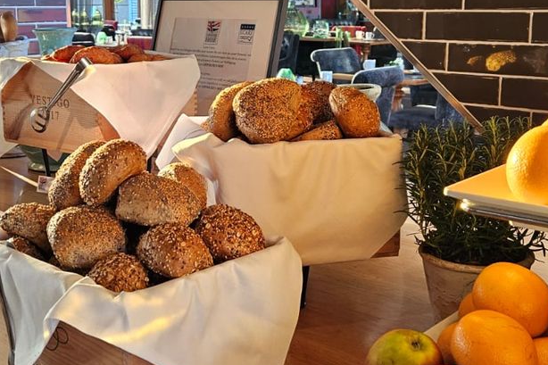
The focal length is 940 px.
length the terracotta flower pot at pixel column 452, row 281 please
13.6 centimeters

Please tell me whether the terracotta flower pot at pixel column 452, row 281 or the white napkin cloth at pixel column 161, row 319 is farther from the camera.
The terracotta flower pot

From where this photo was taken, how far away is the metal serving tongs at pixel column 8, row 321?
103.1 centimeters

